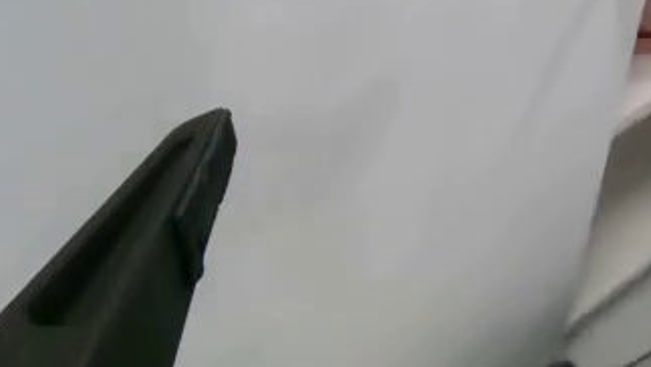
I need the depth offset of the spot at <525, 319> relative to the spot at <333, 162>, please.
8.8 inches
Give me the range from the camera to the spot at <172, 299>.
4.1 inches
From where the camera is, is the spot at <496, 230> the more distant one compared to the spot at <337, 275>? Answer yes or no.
yes
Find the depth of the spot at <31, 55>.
6.4 inches
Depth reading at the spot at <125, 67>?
7.0 inches
